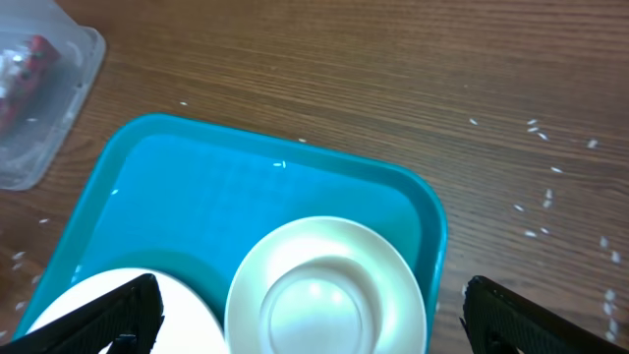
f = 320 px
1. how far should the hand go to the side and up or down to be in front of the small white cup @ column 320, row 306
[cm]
That's 0.4 centimetres to the right and 5.1 centimetres down.
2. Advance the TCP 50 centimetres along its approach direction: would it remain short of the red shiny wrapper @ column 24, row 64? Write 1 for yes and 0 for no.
0
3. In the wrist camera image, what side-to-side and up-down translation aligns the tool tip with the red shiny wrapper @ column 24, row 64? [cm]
The move is 28.8 centimetres to the left and 4.1 centimetres up.
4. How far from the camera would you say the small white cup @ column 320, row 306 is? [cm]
It's 15.5 centimetres away.
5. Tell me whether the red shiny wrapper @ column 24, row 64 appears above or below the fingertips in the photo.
In the photo, the red shiny wrapper @ column 24, row 64 is above the fingertips.
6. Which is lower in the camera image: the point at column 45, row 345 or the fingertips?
The point at column 45, row 345 is lower in the camera image.
